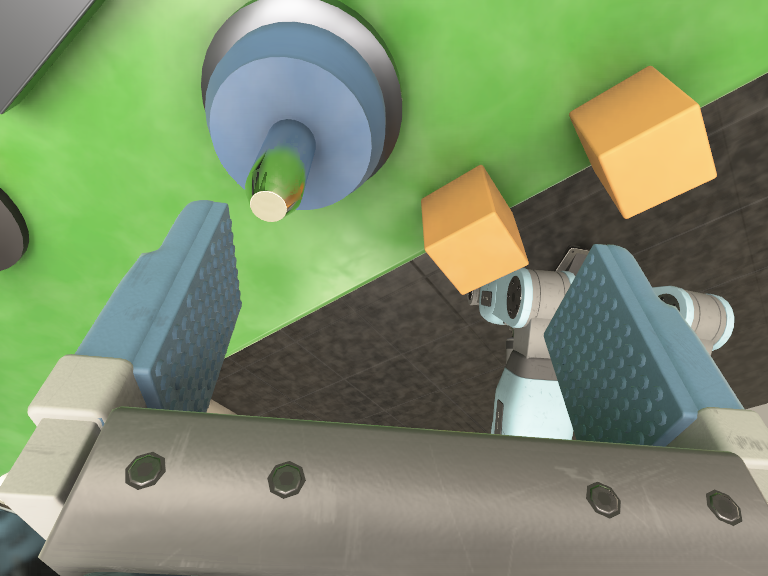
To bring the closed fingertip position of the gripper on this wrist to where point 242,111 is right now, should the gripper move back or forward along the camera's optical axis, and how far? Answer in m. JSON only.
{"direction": "forward", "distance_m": 0.104}

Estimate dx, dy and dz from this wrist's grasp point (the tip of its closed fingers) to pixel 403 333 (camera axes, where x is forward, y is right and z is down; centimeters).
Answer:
(162.2, 6.8, 17.7)

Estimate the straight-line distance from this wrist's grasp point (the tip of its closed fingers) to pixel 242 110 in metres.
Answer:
0.157

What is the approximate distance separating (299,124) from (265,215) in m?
0.062

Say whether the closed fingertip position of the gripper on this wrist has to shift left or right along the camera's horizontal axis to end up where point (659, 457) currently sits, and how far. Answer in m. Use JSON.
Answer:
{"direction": "right", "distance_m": 0.035}

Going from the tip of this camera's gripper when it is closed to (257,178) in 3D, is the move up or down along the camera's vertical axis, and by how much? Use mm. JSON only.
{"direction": "up", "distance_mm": 44}

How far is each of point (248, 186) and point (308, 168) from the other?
0.115ft

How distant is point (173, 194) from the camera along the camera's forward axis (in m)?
0.335

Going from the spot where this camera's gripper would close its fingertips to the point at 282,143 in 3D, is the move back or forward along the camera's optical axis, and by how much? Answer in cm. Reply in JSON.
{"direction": "forward", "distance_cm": 8.7}

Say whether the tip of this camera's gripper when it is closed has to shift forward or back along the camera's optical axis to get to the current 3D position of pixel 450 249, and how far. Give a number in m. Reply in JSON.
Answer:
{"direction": "forward", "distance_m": 0.158}

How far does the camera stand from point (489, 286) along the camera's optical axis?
3.838 ft

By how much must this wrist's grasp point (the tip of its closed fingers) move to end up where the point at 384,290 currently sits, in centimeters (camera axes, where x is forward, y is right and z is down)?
(146.8, -0.4, 1.2)

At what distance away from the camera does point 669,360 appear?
3.70 inches

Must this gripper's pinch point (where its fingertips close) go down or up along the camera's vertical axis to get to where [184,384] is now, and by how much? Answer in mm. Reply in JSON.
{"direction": "down", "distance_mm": 23}

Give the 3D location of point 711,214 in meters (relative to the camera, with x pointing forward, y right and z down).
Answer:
(1.360, 0.972, -0.218)

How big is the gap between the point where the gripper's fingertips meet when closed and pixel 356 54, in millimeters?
164

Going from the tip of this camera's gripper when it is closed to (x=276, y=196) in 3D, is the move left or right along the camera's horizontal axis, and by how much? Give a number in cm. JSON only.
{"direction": "left", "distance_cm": 5.2}

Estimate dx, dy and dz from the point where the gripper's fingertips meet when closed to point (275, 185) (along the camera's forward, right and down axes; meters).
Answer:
(0.067, -0.053, -0.041)

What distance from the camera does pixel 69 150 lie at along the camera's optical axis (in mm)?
313

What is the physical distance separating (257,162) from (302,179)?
0.021 metres
